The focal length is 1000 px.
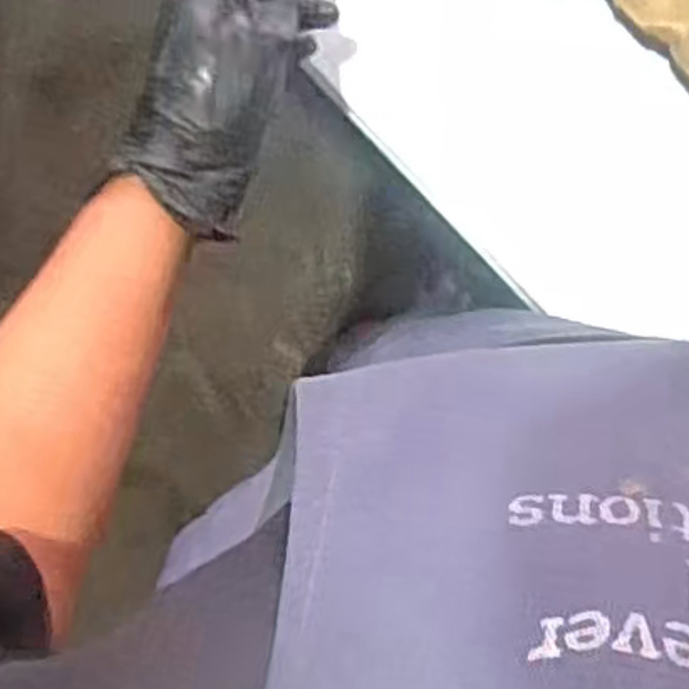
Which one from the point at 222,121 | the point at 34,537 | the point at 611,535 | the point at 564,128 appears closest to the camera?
the point at 611,535

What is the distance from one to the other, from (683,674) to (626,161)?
1.564 feet

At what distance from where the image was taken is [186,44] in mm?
407

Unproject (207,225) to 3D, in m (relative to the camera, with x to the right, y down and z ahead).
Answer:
(-0.055, -0.049, 0.406)

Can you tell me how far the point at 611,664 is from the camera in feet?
0.498

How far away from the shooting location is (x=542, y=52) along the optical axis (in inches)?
22.43

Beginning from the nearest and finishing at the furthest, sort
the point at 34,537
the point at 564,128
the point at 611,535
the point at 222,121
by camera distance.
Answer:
the point at 611,535, the point at 34,537, the point at 222,121, the point at 564,128

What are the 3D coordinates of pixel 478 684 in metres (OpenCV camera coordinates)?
(0.020, 0.049, 0.152)

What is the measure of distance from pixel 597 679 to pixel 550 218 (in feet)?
1.582

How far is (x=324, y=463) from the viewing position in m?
0.200

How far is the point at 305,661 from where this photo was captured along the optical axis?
0.517ft

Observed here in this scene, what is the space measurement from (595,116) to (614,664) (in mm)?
479

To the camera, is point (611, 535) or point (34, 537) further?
point (34, 537)

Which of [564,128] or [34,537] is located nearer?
[34,537]

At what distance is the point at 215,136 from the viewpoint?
39.9 cm

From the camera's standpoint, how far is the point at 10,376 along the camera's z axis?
14.34 inches

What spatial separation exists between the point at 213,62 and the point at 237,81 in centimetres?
1.3

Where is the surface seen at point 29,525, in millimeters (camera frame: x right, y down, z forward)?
(-104, 59, 356)

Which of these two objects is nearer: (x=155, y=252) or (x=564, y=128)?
(x=155, y=252)

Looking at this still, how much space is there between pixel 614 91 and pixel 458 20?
10.3 cm

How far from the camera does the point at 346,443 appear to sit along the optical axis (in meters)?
0.204

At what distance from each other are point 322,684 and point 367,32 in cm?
46.1

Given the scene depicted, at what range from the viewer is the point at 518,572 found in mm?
166
